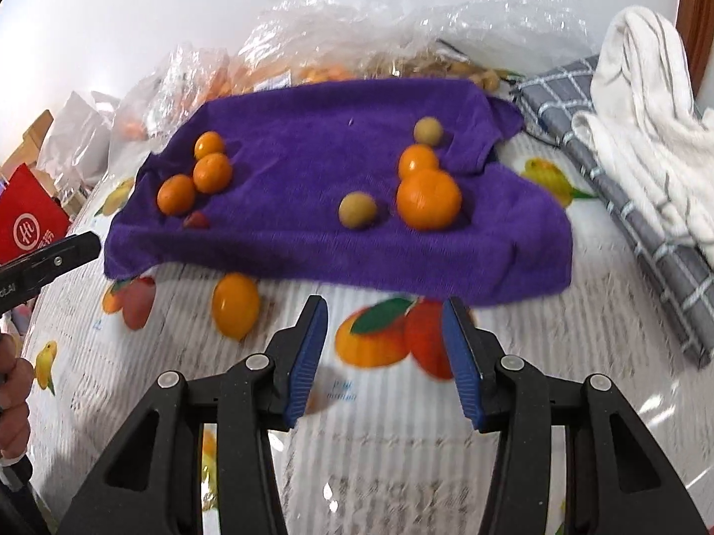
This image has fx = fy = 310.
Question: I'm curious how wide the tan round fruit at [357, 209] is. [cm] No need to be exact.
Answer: About 3 cm.

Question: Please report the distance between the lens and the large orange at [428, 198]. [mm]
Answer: About 188 mm.

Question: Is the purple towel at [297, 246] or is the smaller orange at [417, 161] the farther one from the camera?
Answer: The smaller orange.

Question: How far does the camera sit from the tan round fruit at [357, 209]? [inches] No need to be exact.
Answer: About 8 in.

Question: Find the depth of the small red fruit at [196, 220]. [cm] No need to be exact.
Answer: About 21 cm.

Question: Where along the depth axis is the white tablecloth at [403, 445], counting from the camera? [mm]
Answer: About 131 mm.

